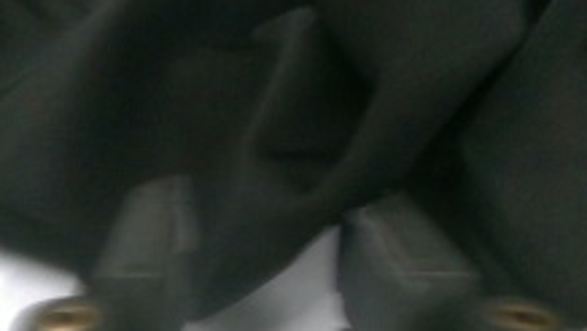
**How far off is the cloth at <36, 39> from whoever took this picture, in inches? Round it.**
6

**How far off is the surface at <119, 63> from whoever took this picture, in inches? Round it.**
6

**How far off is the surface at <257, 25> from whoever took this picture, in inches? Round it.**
6

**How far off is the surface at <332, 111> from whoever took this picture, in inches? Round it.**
5

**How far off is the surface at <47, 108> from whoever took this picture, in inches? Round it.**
5

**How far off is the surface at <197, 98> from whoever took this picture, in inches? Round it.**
6

